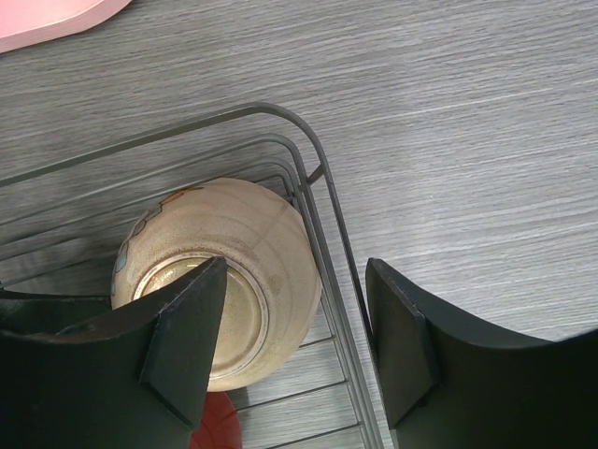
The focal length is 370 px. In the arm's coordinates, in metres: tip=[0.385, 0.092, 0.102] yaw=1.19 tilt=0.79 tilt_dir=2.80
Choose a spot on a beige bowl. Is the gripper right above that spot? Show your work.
Beige bowl: at (234, 219)
Spot straight below the gripper: (295, 261)
Error right in the picture ≈ -0.025 m
Error up in the picture ≈ 0.019 m
Picture right, in the arm's axes = (cos(yaw), sin(yaw)) = (cos(1.19), sin(1.19)) = (0.372, 0.928)
Picture up, in the arm's axes = (-sin(yaw), cos(yaw)) = (-0.928, 0.372)
Move = error right × picture right + error up × picture up = -0.025 × (0.372, 0.928) + 0.019 × (-0.928, 0.372) = (-0.027, -0.016) m
Goal = tip + move = (0.385, 0.092) + (-0.027, -0.016) = (0.358, 0.076) m
Length of the move = √((-0.027)² + (-0.016)²) = 0.031 m
Lined up (within 0.02 m)? 0.031 ≥ 0.02, so no
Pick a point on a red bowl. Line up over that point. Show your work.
Red bowl: at (219, 432)
Spot straight below the gripper: (295, 261)
Error right in the picture ≈ -0.045 m
Error up in the picture ≈ -0.104 m
Picture right, in the arm's axes = (cos(yaw), sin(yaw)) = (cos(1.19), sin(1.19)) = (0.372, 0.928)
Picture up, in the arm's axes = (-sin(yaw), cos(yaw)) = (-0.928, 0.372)
Move = error right × picture right + error up × picture up = -0.045 × (0.372, 0.928) + (-0.104) × (-0.928, 0.372) = (0.080, -0.080) m
Goal = tip + move = (0.385, 0.092) + (0.080, -0.080) = (0.465, 0.012) m
Length of the move = √(0.080² + (-0.080)²) = 0.113 m
Lined up before moving (within 0.02 m)? 0.113 ≥ 0.02, so no
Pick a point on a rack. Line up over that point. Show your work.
Rack: at (349, 385)
Spot straight below the gripper: (295, 261)
Error right in the picture ≈ 0.034 m
Error up in the picture ≈ -0.103 m
Picture right, in the arm's axes = (cos(yaw), sin(yaw)) = (cos(1.19), sin(1.19)) = (0.372, 0.928)
Picture up, in the arm's axes = (-sin(yaw), cos(yaw)) = (-0.928, 0.372)
Move = error right × picture right + error up × picture up = 0.034 × (0.372, 0.928) + (-0.103) × (-0.928, 0.372) = (0.108, -0.007) m
Goal = tip + move = (0.385, 0.092) + (0.108, -0.007) = (0.493, 0.085) m
Length of the move = √(0.108² + (-0.007)²) = 0.108 m
Lined up before moving (within 0.02 m)? 0.108 ≥ 0.02, so no
